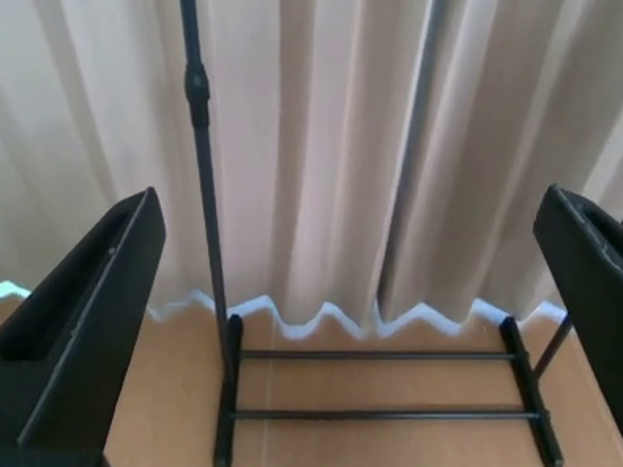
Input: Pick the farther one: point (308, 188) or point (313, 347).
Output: point (313, 347)
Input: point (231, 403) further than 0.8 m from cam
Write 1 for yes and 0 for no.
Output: 1
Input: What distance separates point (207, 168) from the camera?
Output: 0.819 m
